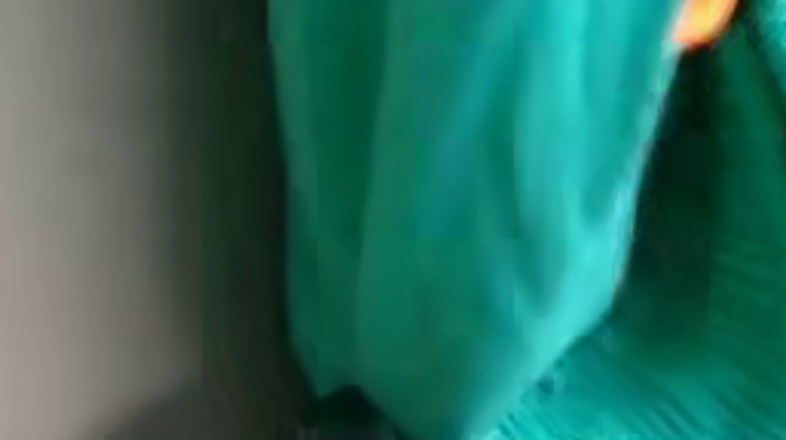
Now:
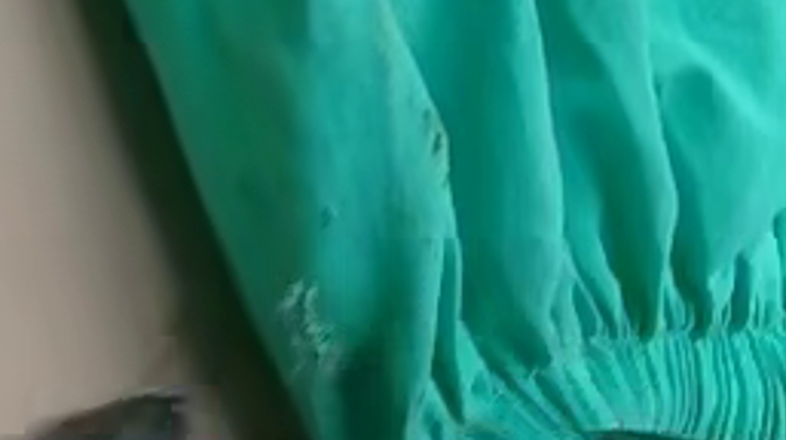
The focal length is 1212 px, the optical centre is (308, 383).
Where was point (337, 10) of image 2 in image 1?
moved
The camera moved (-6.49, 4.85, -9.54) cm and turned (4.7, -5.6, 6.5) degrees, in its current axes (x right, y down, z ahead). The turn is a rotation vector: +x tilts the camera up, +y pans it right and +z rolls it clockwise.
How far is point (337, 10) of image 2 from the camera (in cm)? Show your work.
In image 1: it moved, so can't triangulate
Estimated depth ~ 9.3 cm
